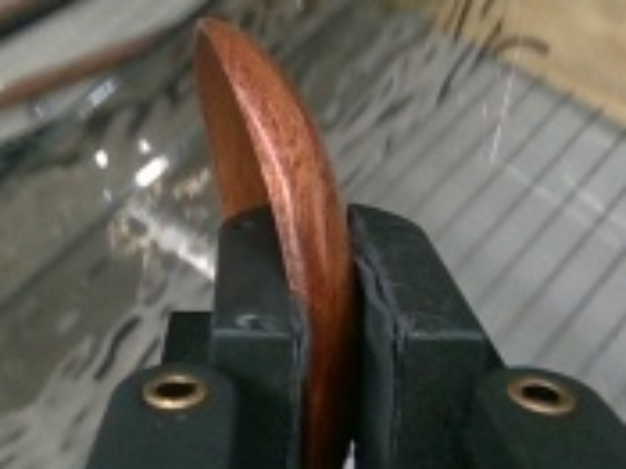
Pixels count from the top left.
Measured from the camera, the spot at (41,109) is 245 mm away.
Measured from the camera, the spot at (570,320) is 208 mm away.
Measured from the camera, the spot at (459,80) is 247 mm away.
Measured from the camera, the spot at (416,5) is 198 mm away.
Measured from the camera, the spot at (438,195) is 230 mm away.
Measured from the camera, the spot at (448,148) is 238 mm away.
